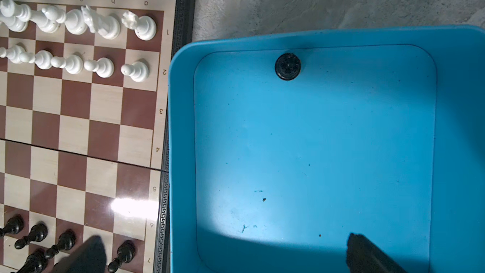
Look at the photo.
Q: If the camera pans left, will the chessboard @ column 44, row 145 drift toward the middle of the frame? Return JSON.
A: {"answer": "yes"}
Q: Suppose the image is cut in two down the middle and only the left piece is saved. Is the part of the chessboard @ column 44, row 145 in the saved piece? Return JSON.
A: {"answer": "yes"}
